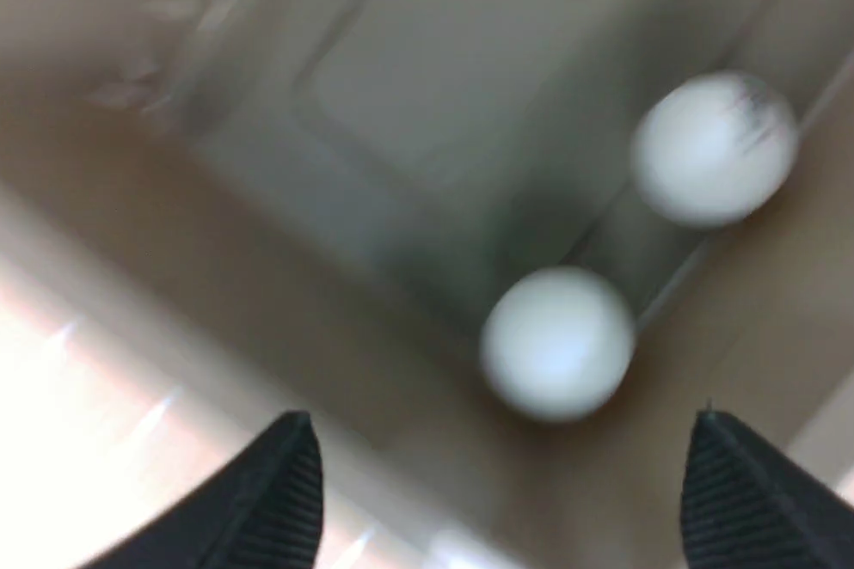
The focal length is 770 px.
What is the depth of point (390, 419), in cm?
18.2
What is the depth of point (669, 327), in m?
0.237
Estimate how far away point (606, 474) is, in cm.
20.7
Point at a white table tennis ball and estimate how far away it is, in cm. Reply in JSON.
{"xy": [560, 325], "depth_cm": 21.7}
